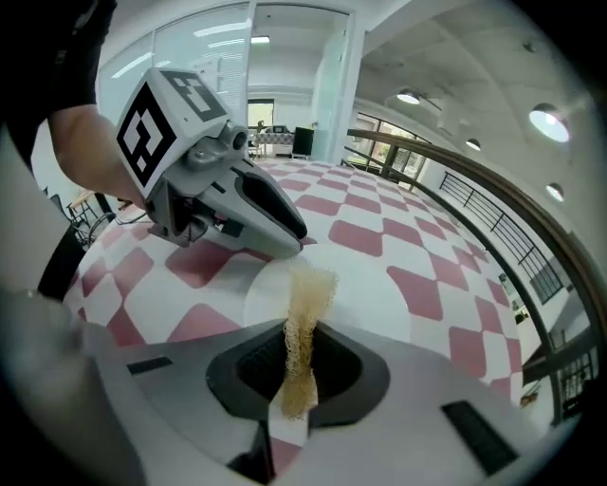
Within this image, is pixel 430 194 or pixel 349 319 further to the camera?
pixel 430 194

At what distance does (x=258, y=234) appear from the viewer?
11.7 centimetres

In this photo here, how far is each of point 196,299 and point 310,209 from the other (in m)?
0.221

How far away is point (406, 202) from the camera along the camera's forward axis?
1.180 ft

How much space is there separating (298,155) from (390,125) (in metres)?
3.779

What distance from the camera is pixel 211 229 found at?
195 millimetres

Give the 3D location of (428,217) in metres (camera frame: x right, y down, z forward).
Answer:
(0.339, -0.077, 0.311)

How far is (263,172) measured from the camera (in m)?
0.157

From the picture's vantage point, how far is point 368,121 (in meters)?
3.299

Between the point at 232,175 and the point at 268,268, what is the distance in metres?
0.099

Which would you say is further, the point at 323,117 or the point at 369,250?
the point at 323,117

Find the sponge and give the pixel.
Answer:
(305, 305)

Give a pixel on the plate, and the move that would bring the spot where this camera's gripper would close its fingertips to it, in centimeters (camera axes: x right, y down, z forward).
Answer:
(370, 299), offset (7.5, 0.2, 2.7)

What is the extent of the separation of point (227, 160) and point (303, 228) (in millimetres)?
105

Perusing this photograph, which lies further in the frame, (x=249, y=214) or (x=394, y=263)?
(x=394, y=263)

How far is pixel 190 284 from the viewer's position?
0.419 feet

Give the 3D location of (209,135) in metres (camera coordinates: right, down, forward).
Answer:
(-0.075, -0.088, 0.083)

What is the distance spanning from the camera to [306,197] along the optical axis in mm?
292

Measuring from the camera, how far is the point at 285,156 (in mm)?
3452
